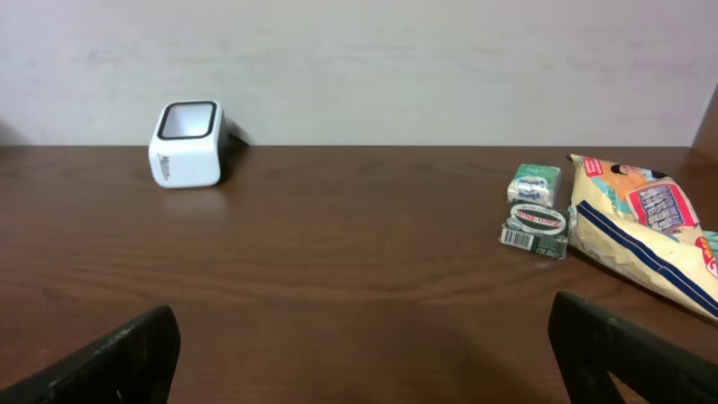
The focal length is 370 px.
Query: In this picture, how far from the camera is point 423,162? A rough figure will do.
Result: ~56 cm.
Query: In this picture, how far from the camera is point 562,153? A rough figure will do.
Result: ~58 cm.
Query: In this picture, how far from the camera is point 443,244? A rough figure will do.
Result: ~39 cm.
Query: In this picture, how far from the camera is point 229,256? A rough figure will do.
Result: ~37 cm.
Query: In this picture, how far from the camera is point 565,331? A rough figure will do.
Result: ~9 cm.
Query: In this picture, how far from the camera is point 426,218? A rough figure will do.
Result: ~43 cm.
